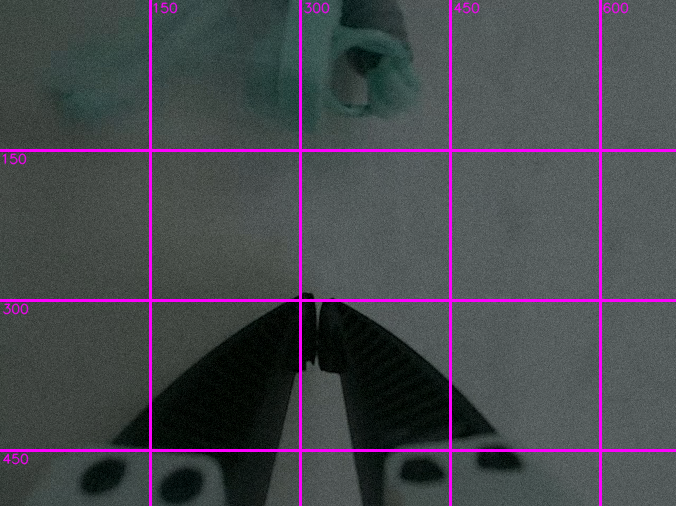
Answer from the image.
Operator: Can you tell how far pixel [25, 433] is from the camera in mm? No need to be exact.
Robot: 135 mm.
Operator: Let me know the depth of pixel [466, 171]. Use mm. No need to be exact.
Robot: 159 mm.
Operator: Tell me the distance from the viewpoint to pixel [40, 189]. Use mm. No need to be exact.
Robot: 142 mm.
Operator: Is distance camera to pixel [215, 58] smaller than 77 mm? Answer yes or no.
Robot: No.
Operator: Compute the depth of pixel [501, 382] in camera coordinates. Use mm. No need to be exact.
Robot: 154 mm.
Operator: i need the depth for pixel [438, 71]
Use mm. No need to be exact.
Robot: 161 mm.
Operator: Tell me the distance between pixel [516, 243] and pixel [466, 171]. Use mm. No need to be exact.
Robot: 29 mm.
